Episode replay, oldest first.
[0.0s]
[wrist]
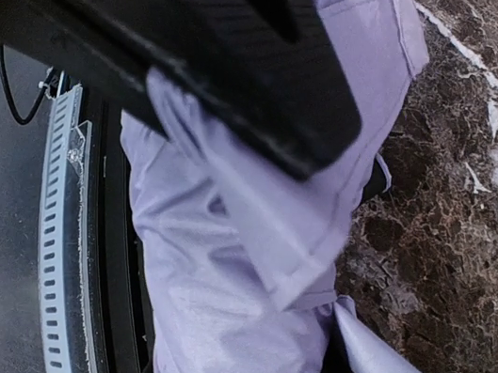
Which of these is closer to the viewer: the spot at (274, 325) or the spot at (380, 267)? The spot at (274, 325)
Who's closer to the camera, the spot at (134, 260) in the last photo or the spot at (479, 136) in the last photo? The spot at (479, 136) in the last photo
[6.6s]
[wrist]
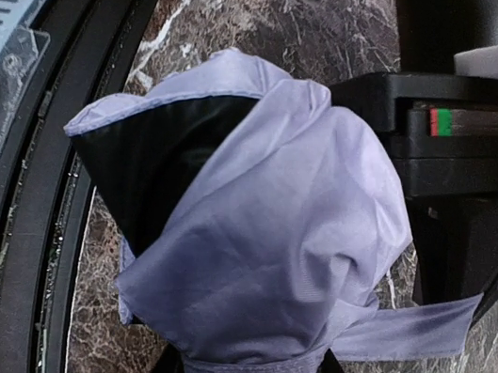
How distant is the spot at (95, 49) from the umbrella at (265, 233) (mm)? Approx. 190 mm
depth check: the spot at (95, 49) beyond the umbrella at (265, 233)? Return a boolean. True
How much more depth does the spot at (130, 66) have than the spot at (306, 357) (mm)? Approx. 130 mm
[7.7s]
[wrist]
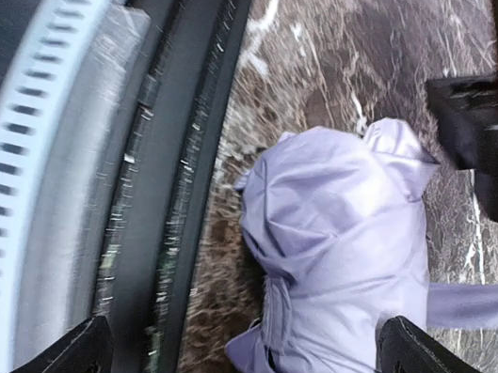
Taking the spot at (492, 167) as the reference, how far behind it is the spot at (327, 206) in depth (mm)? Approx. 40 mm
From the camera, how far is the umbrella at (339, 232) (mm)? Approx. 102 mm
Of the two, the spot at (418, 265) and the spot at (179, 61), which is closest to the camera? The spot at (418, 265)
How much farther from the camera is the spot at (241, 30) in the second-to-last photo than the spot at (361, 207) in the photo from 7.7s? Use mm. 136 mm
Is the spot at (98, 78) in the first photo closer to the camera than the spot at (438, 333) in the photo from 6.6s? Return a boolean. True
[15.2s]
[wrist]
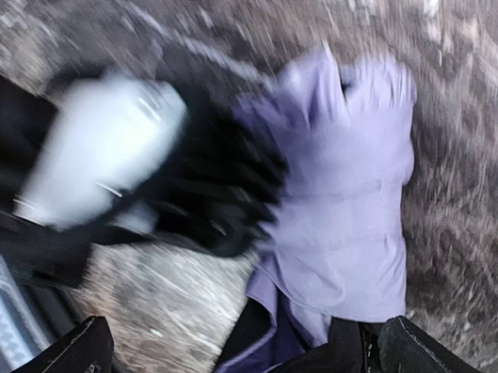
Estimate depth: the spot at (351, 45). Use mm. Approx. 197 mm
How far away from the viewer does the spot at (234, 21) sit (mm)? Approx. 215 mm
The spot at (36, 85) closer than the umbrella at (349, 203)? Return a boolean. False
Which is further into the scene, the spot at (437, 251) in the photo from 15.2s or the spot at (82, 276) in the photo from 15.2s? The spot at (437, 251) in the photo from 15.2s
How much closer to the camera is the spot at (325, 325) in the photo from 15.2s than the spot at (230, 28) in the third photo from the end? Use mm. 116 mm
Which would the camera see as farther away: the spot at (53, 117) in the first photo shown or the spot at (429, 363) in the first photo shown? The spot at (53, 117) in the first photo shown
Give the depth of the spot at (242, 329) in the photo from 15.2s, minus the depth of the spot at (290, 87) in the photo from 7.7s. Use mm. -64 mm
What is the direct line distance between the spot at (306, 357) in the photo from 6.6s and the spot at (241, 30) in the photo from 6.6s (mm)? Approx. 240 mm
